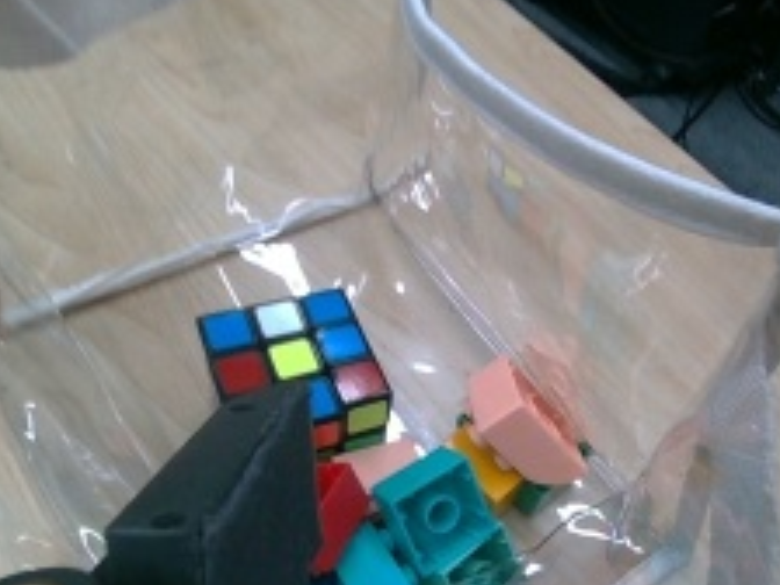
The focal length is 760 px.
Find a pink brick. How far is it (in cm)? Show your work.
Pixel: (520, 419)
Endpoints: (471, 377), (572, 478)
Apparent size = √((572 − 471)² + (478 − 377)²) = 143 px
Physical size ≈ 5.4 cm
Distance = focal length × physical size / apparent size = 760 × 5.4 / 143 = 28.7 cm
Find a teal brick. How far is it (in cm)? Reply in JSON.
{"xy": [440, 517], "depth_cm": 26.6}
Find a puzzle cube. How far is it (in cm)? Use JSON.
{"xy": [294, 363], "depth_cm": 26.6}
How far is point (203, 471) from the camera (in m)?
0.07
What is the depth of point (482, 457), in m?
0.29
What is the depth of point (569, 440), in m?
0.30
